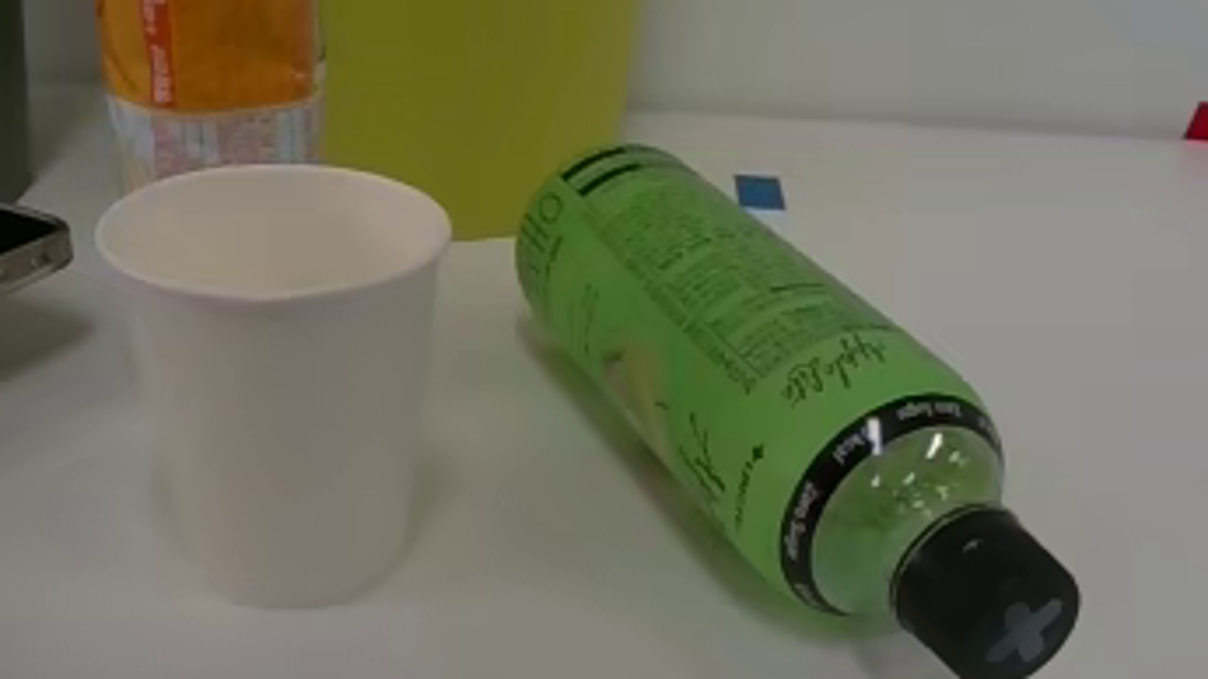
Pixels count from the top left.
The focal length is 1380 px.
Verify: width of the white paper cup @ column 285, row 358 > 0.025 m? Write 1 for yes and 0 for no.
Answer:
1
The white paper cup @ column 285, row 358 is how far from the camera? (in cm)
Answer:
26.6 cm
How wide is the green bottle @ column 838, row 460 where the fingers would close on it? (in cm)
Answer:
5.8 cm
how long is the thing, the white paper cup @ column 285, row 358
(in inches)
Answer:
3.9 in
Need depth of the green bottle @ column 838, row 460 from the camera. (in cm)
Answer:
28.3 cm
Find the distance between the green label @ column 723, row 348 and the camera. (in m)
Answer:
0.315 m
